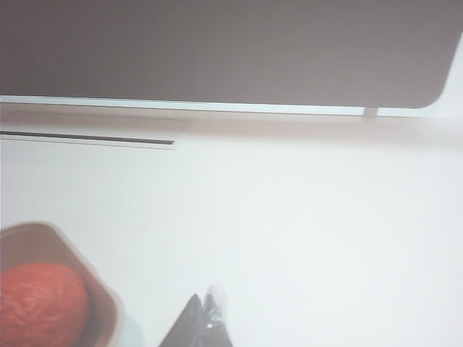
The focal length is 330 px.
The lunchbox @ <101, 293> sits 7.1 in from the gripper's fingertips.
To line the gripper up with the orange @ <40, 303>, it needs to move 4.7 in left.
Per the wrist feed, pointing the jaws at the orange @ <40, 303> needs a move down.
